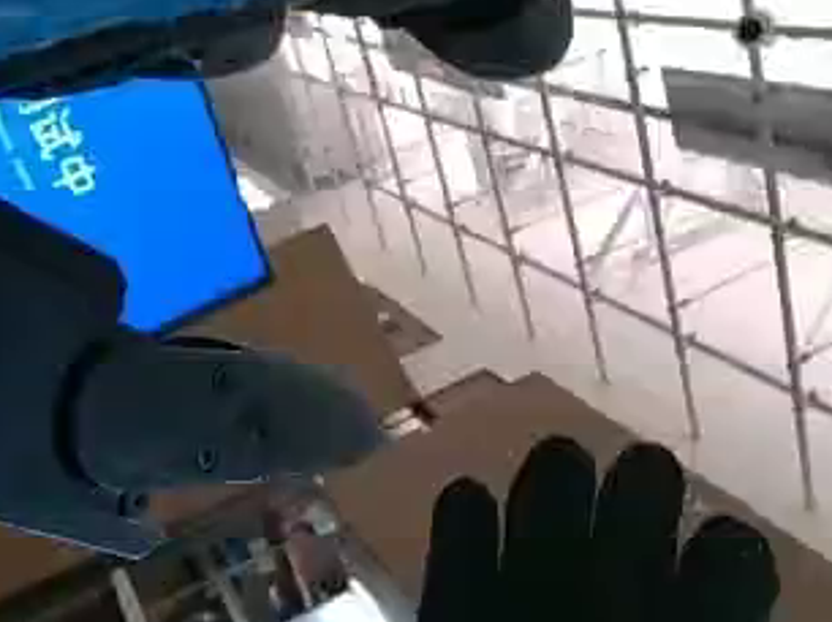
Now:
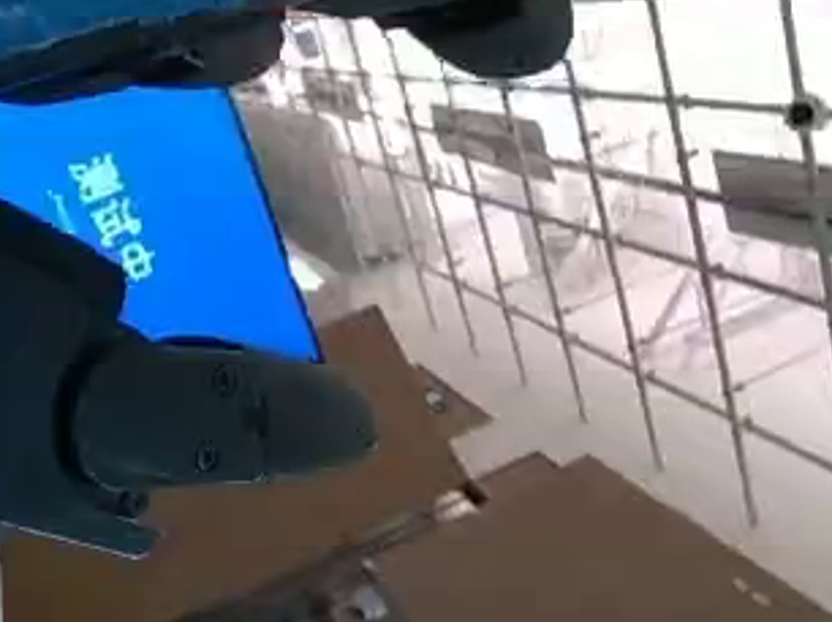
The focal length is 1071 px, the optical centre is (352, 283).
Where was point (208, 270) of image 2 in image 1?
[152, 185]
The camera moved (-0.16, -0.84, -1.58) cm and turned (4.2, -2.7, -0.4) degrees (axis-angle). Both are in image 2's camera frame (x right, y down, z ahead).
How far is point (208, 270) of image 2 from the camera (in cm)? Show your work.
In image 1: (152, 185)
Lens distortion: small
Corrected for the turn = (152, 185) rotated by (-4.2, 2.7, 0.4) degrees = (205, 263)
Shift in y = 263 - 270 = -7 px, too small to triangulate
Depth: about 129.5 cm
